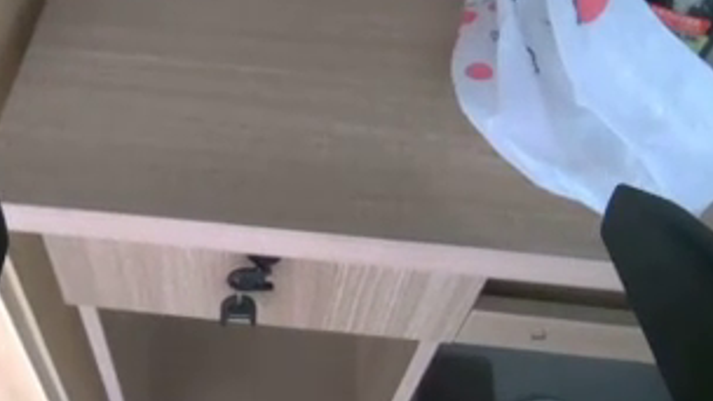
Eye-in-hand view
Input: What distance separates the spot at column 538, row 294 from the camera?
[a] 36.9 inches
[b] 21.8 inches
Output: [b]
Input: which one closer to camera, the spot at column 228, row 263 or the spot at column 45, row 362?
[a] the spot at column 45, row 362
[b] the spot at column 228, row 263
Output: [b]
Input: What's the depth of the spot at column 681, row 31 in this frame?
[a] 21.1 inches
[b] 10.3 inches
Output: [a]
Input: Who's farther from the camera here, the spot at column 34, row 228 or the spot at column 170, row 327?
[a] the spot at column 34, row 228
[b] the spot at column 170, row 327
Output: [b]
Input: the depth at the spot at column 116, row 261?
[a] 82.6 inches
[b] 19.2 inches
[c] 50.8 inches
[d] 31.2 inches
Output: [b]
